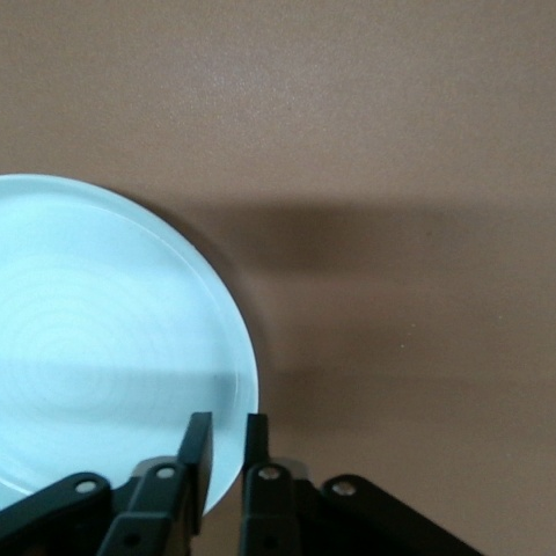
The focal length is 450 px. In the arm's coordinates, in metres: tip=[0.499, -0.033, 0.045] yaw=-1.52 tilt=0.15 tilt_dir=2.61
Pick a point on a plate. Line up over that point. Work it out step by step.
Plate: pixel (64, 330)
Where the gripper would land: (243, 394)
Gap right in the image ≈ -0.083 m
Gap up in the image ≈ 0.026 m
Image right, in the arm's axes = (cos(yaw), sin(yaw)) = (cos(-1.52), sin(-1.52)) = (0.051, -0.999)
Image up, in the arm's axes = (-sin(yaw), cos(yaw)) = (0.999, 0.051)
Move = gap right × image right + gap up × image up = -0.083 × (0.051, -0.999) + 0.026 × (0.999, 0.051) = (0.022, 0.084) m
New position = tip + move = (0.499, -0.033) + (0.022, 0.084) = (0.521, 0.051) m
Length of the move = √(0.022² + 0.084²) = 0.087 m
Lined up to begin with (within 0.02 m)? 0.087 ≥ 0.02, so no
